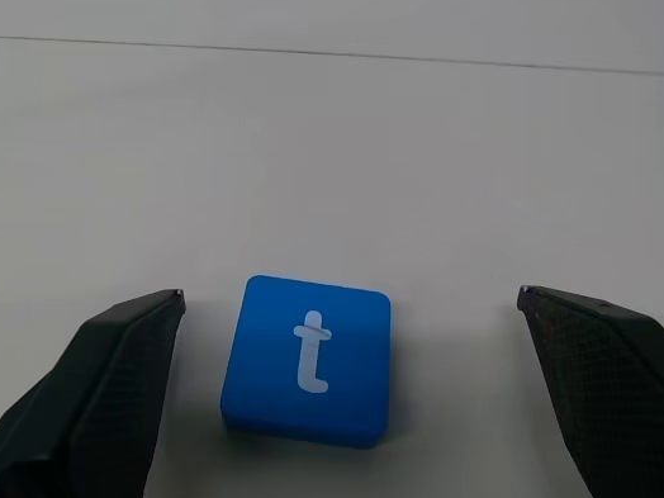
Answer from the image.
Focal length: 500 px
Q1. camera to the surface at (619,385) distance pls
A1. roughly 7 cm

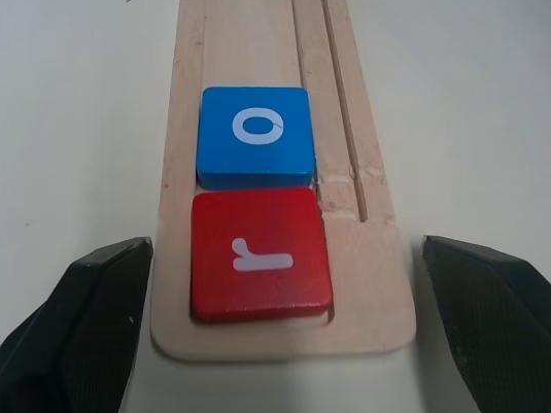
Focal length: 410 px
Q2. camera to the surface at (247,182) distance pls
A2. roughly 10 cm

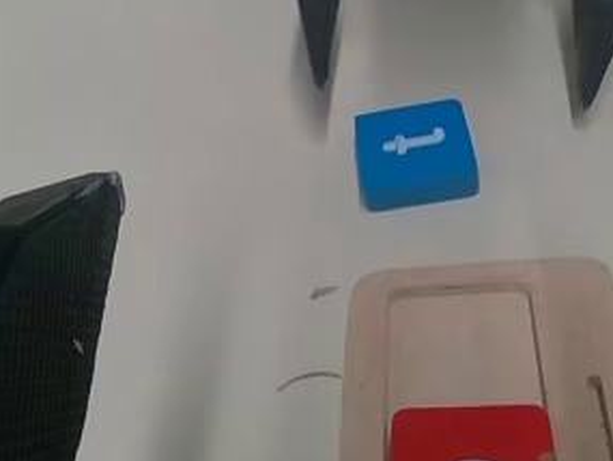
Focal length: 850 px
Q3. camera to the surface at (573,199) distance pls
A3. roughly 23 cm

